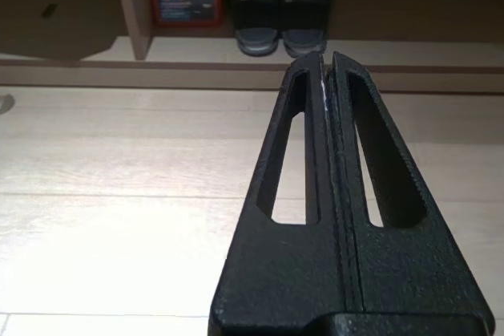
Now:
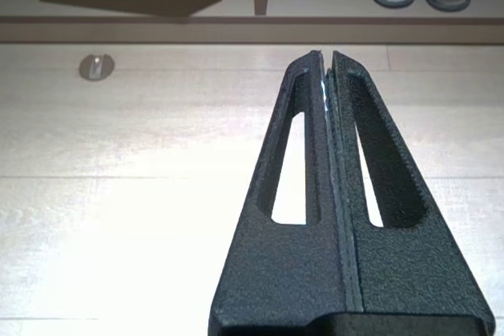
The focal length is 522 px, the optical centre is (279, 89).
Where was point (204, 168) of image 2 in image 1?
[73, 186]
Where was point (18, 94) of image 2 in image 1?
out of view
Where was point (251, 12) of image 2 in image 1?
[131, 57]
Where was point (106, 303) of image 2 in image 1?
out of view
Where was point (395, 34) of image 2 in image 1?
[261, 80]
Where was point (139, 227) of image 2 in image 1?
[2, 235]
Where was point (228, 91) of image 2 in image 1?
[108, 125]
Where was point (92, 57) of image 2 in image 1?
out of view
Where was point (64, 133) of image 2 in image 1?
out of view
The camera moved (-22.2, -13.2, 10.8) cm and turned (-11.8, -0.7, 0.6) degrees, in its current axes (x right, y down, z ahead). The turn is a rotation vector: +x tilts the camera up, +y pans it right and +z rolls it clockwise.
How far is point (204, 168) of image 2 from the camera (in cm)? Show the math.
In image 1: (73, 186)
Lens distortion: small
Without the rotation = (73, 186) rotated by (11.8, 0.7, -0.6) degrees = (84, 79)
Disparity in x = 84 - 204 = -120 px
Pixels from centre = 84 - 279 = -195 px
Depth = (focal length * move right - pixels from centre * move ahead) / disparity = (522 * (-22.2) - (-195) * 10.8) / (-120) = (-11588.4 - (-2106)) / (-120) = -9482.4 / (-120) = 79.0 cm
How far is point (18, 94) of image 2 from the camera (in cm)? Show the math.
In image 1: out of view, so can't triangulate
Depth by eye ≈ 84.3 cm
